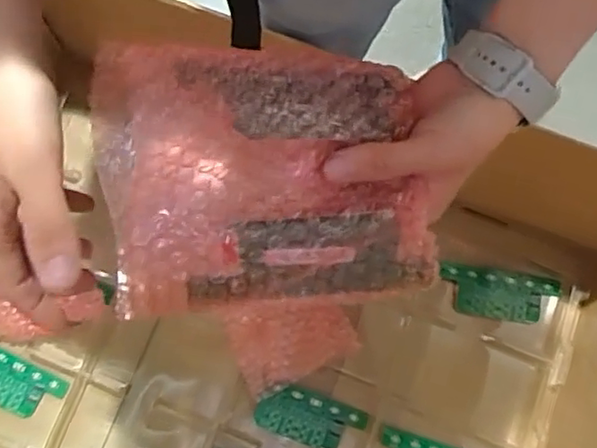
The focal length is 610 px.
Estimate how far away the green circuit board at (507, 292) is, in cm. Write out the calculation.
Edges: (439, 274), (560, 294)
True span ~ 14.1 cm
Span in the image = sqrt((560 - 439)**2 + (294 - 274)**2) = 123 px
Distance from the camera = focal length * true span / span in the image = 610 * 14.1 / 123 = 69.9 cm
